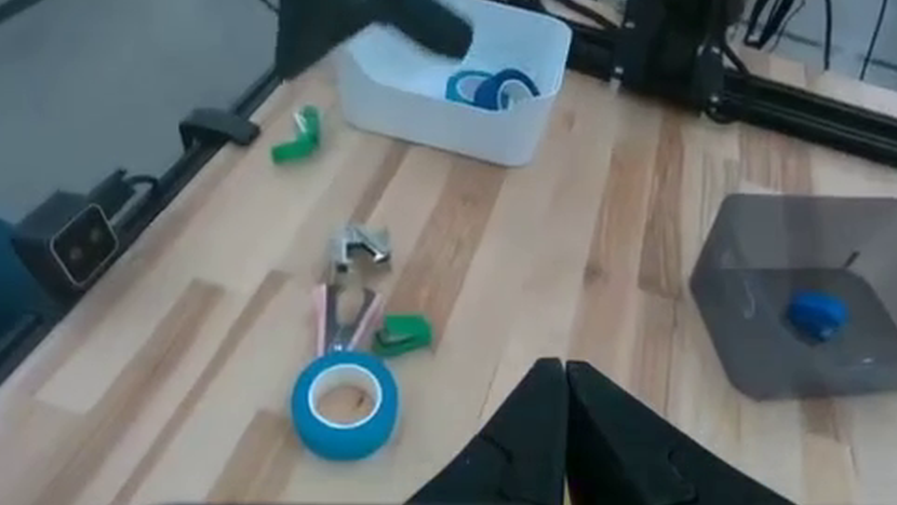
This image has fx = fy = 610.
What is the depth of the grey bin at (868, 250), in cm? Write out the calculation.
Real size ~ 15.8 cm
Edges: (855, 198), (855, 394)
Apparent size = 394 - 198 = 196 px
Depth = focal length * real size / apparent size = 610 * 15.8 / 196 = 49.2 cm
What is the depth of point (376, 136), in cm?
54.9
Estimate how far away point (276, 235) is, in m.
0.46
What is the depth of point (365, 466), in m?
0.36
